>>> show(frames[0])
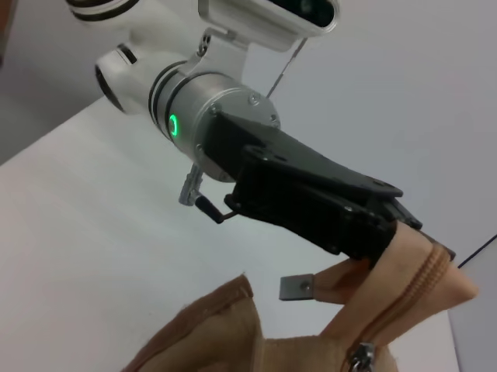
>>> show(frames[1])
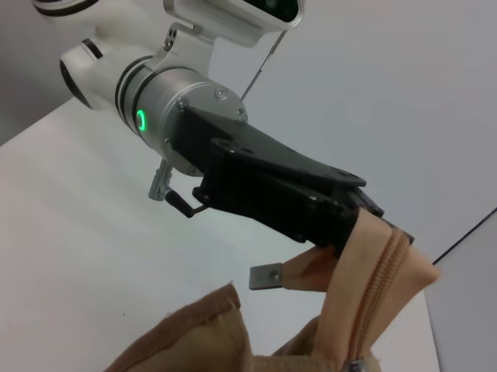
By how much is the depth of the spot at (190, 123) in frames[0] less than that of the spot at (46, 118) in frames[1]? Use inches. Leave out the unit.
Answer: 11.8
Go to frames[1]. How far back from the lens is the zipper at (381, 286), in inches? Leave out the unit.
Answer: 5.9
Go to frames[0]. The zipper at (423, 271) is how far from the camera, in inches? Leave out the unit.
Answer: 5.9
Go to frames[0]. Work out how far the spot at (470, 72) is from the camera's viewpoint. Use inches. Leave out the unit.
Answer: 23.0
